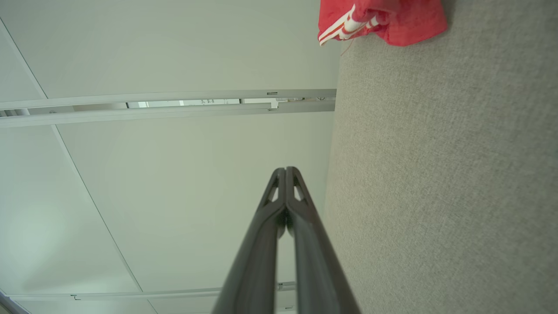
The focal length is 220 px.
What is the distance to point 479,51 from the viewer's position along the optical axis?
13.0cm

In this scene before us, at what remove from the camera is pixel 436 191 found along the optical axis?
0.551ft

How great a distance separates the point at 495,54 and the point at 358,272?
305 millimetres

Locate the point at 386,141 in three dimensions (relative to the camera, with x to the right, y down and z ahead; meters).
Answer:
(0.116, -0.015, 0.232)

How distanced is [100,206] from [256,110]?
0.768 m

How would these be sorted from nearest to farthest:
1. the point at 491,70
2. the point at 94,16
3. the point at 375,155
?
the point at 491,70 → the point at 375,155 → the point at 94,16

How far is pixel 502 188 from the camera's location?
0.121 metres

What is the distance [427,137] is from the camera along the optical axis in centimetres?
17.4

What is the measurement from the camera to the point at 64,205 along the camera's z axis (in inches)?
33.84

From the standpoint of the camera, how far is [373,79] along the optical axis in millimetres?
256

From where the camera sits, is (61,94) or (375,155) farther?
(61,94)

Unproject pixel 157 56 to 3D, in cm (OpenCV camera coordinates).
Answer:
(-37.4, -30.4, 65.4)

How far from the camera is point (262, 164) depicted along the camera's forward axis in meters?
0.849

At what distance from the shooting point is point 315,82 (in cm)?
72.7

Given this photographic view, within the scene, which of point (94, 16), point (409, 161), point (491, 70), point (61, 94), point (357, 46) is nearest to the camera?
point (491, 70)

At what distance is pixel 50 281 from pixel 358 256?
5.249 ft

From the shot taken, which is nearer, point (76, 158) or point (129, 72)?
point (129, 72)

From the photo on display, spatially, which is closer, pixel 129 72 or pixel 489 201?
pixel 489 201

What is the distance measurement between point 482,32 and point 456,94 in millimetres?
40

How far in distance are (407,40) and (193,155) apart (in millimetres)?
771

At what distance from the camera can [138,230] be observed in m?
0.950

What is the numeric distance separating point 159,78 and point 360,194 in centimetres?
69.7

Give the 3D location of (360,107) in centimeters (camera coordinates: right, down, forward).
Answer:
(11.1, -6.5, 29.2)
